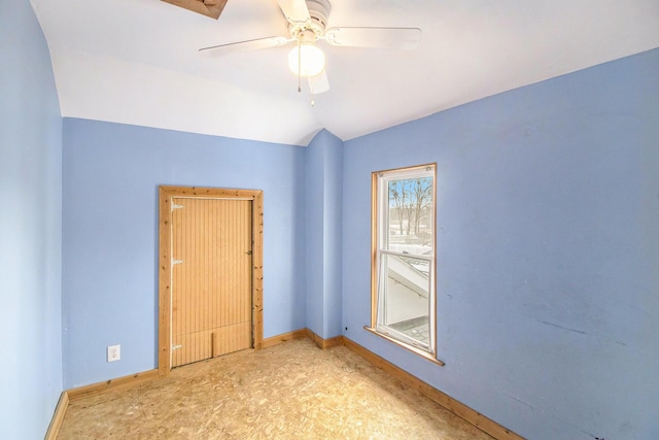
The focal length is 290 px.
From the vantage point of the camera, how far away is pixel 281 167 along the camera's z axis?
3480mm

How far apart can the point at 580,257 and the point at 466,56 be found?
4.59ft

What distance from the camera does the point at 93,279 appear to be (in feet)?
8.19

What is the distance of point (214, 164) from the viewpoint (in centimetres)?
305

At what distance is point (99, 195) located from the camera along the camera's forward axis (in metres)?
2.52

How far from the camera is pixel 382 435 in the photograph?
80.9 inches

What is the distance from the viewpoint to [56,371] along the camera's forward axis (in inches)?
87.6

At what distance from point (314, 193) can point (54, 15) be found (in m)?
2.46

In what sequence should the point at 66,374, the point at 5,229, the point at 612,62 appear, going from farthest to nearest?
the point at 66,374
the point at 612,62
the point at 5,229

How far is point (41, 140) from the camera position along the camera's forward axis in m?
1.82

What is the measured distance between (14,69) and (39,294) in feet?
4.25

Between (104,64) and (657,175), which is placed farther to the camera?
(104,64)

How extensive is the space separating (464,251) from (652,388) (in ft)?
3.76

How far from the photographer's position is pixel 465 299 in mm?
2240

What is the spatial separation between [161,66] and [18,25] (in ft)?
2.95

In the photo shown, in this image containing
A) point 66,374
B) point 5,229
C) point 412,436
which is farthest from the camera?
point 66,374

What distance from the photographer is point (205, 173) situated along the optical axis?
3.01 metres

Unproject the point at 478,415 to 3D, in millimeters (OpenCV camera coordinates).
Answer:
(1084, 1425, 2117)

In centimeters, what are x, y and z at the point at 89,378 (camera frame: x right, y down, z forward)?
(-206, 136, 248)

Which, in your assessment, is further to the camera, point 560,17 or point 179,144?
point 179,144

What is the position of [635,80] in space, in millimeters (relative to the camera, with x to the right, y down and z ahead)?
(1590, -721, 1508)

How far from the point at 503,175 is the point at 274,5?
1.79 m

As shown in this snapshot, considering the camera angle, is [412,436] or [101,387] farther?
[101,387]
